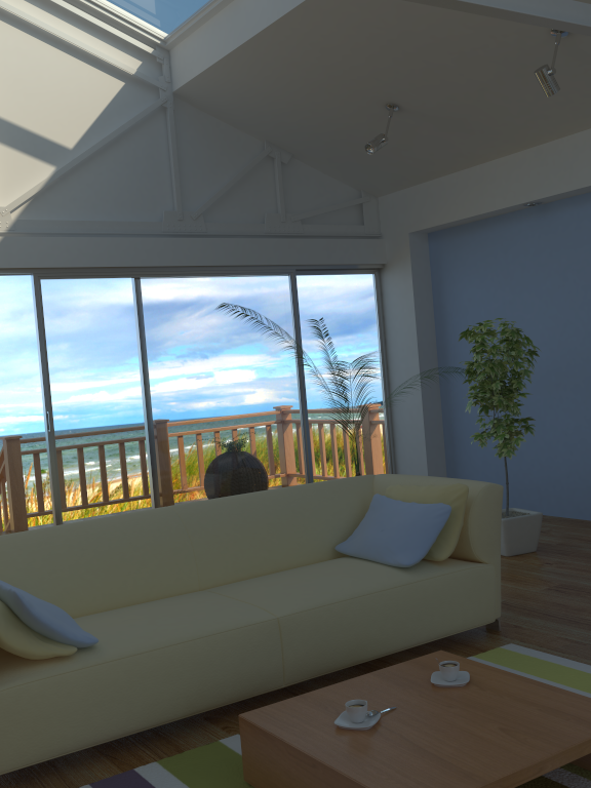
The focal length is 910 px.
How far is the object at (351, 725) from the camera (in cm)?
254.6
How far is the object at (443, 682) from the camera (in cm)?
280.8
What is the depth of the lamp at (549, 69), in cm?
483.8
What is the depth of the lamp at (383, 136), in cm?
600.3
